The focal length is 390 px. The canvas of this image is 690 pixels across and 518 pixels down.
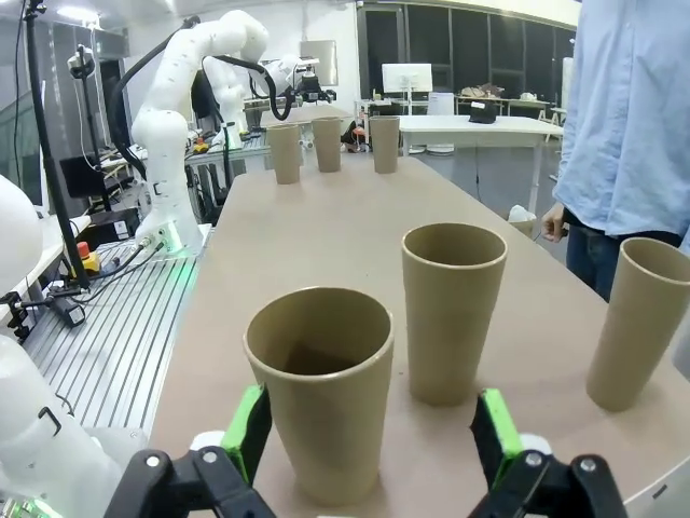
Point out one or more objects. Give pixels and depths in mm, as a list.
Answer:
- person (636, 108): 505 mm

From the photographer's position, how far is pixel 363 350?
0.256 metres

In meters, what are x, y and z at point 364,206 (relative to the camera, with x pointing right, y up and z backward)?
(0.050, 0.151, -0.846)

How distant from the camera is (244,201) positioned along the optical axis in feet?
3.130

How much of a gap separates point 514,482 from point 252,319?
0.566 feet

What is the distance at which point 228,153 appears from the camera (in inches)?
89.63

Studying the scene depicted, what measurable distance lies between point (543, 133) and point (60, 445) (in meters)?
2.398

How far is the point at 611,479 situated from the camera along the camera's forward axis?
72 mm

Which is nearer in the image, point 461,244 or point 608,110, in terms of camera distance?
point 461,244

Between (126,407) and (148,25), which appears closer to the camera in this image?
(126,407)

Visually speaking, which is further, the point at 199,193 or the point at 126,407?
the point at 199,193

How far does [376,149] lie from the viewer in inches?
41.55

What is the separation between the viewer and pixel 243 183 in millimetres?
1100

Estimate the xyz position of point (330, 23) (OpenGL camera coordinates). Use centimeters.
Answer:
(-18.1, 382.2, -499.5)

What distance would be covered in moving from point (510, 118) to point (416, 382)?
2.543m

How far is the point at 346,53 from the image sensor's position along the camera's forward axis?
5279 mm

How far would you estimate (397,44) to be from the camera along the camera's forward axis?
523.4 centimetres

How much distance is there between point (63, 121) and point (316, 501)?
5.081 m
